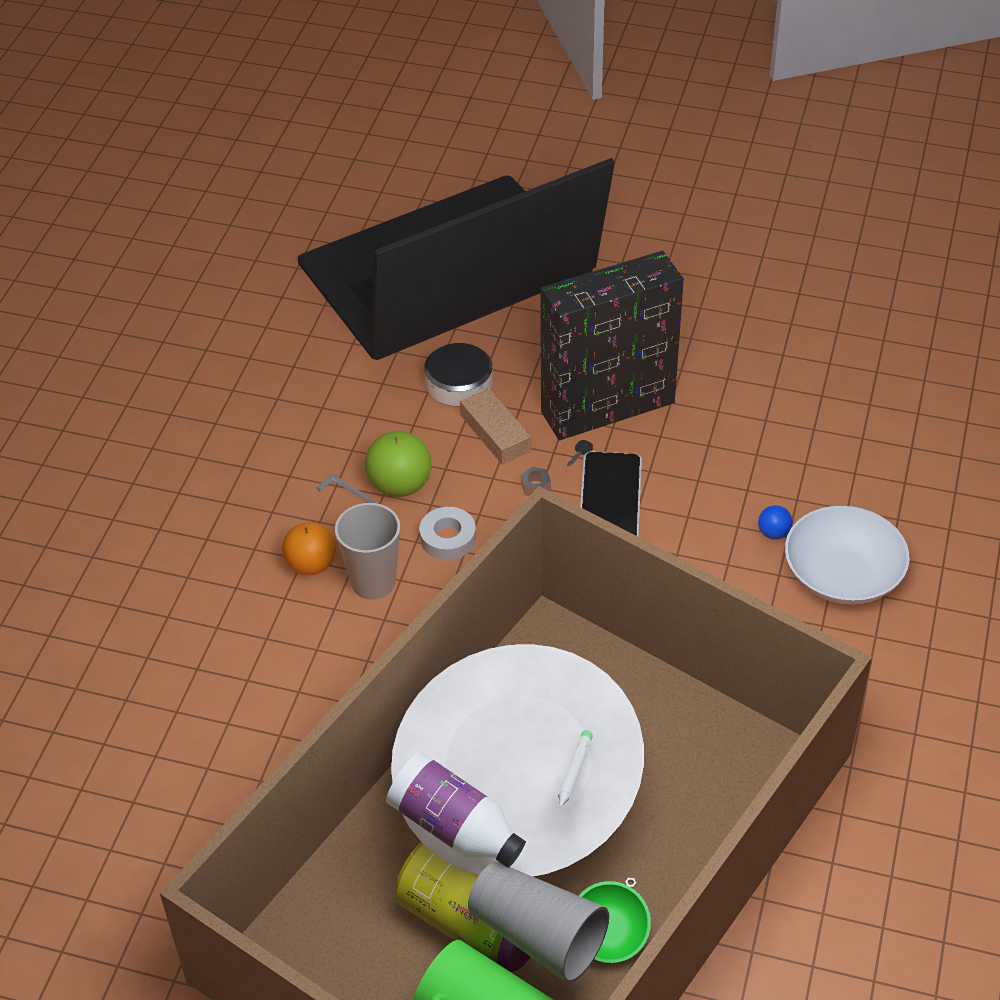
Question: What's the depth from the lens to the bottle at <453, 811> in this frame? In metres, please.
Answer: 1.76

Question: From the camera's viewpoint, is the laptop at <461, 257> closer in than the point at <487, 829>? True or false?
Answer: false

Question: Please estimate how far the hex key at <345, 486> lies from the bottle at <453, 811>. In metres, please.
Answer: 0.60

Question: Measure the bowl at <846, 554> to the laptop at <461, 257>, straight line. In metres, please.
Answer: 0.59

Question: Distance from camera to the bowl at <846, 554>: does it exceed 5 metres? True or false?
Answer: false

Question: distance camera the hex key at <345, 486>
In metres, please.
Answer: 2.26

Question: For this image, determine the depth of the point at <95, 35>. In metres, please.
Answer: 2.89

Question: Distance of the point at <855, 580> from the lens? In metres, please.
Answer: 2.15

